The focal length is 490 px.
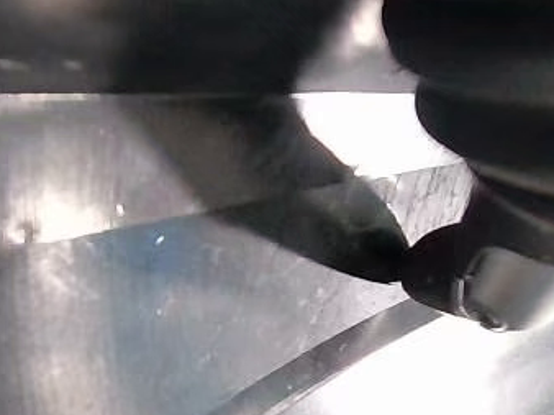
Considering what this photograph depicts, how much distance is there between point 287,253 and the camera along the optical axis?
9.6 centimetres

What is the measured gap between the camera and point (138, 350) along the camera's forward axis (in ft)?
0.298

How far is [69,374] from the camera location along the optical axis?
3.40 inches

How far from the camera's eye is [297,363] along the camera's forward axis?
0.102 metres

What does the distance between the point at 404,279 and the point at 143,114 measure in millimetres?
65

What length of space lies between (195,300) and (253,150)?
0.098ft

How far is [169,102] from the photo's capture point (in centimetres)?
9.0

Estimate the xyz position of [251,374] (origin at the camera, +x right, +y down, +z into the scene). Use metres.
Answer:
(-0.005, 0.035, 0.099)

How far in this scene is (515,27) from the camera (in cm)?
7.1

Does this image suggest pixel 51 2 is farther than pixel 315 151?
No

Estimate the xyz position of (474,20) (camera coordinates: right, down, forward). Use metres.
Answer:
(0.028, -0.026, 0.074)

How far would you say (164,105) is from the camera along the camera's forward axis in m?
0.090

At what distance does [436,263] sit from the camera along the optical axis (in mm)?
103

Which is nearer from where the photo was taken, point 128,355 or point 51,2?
point 51,2

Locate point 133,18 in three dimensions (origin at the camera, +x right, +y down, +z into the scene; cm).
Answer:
(-2.0, -2.5, 7.0)

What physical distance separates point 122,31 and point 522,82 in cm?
5.8

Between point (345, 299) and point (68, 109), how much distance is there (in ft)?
0.214

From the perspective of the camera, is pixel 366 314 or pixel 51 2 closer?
pixel 51 2

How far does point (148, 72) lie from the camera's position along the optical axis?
8.3 centimetres

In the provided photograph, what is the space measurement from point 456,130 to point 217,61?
0.043 meters
